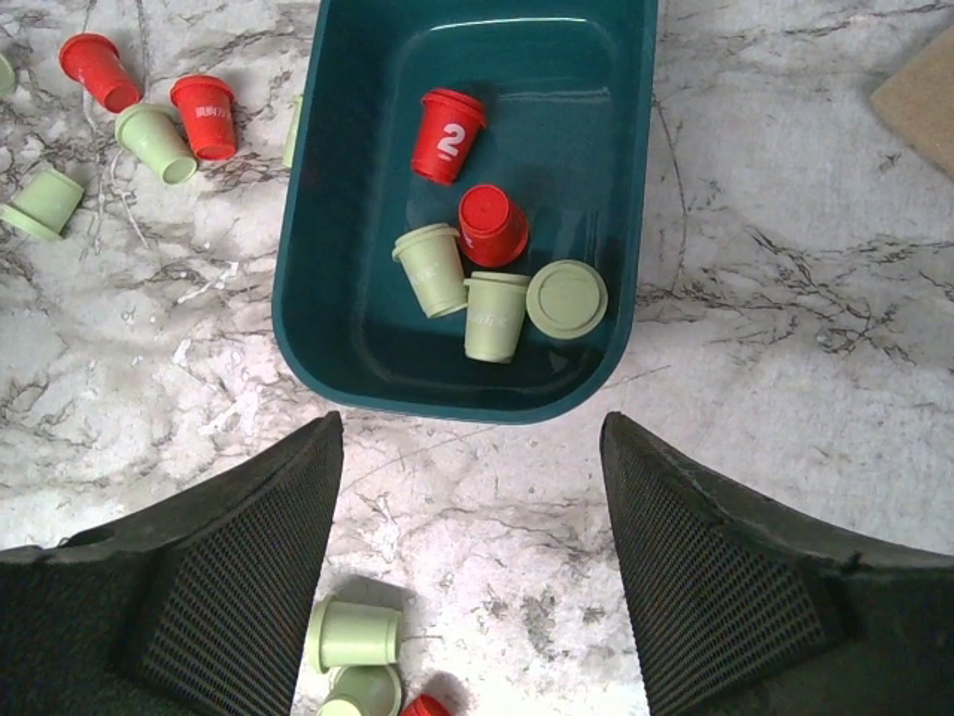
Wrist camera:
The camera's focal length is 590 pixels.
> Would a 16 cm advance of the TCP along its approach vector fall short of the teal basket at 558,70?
yes
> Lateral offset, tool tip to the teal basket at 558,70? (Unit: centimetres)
right by 4.9
